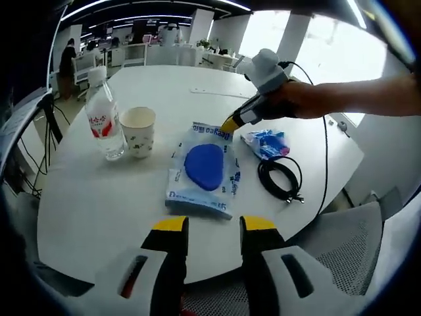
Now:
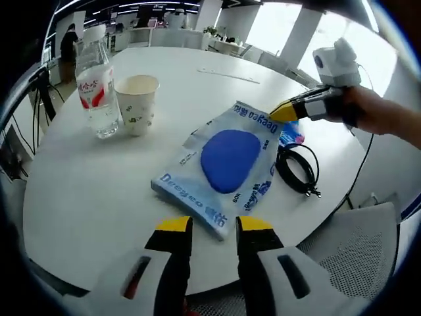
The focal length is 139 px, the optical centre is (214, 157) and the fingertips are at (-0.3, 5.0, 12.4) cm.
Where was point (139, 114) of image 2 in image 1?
[142, 142]
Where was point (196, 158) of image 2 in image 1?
[183, 173]
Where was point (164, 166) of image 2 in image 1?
[165, 183]
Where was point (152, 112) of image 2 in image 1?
[152, 139]
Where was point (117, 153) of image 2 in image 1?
[125, 172]
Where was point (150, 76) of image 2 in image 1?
[148, 108]
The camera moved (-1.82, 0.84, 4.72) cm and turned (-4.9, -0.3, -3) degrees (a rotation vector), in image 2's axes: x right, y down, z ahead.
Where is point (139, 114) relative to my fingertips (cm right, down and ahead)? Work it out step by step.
In image 1: (142, 142)
Lens distortion: too large to triangulate
Estimated depth: about 16.6 cm
Right of the camera: about -10.3 cm
Down from the camera: about -5.8 cm
From the fingertips = (right, down, depth) - fingertips = (-10.3, -5.8, 16.6) - (-0.3, 5.0, 12.4) = (-10.0, -10.8, 4.2) cm
Between the fingers? no
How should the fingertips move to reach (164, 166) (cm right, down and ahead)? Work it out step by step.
In image 1: (165, 183)
Lens distortion: small
Without the rotation = (165, 183) rotated by (4.9, 0.3, 3) degrees = (165, 168)
Disparity in y = 168 - 166 = 2 px, too small to triangulate
Estimated depth: about 18.0 cm
Right of the camera: about -6.7 cm
Down from the camera: about 1.3 cm
From the fingertips = (right, down, depth) - fingertips = (-6.7, 1.3, 18.0) - (-0.3, 5.0, 12.4) = (-6.4, -3.7, 5.6) cm
Between the fingers? no
